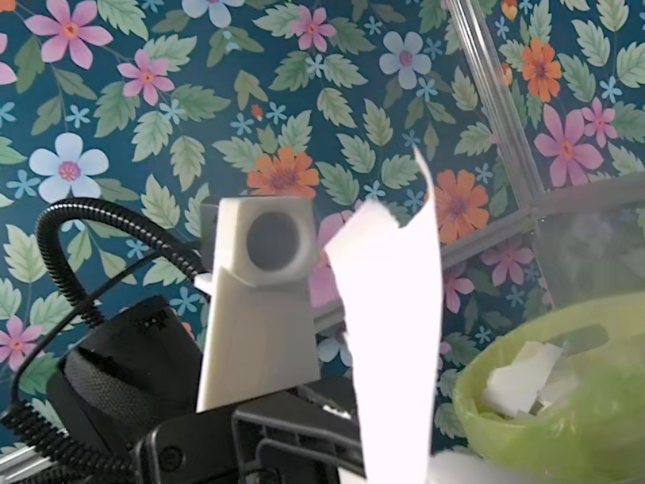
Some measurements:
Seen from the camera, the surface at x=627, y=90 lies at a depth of 62.9 cm.
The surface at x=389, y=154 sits 84.5 cm from the camera.
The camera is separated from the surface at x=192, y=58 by 78.6 cm.
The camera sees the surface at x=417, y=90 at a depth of 86.1 cm.
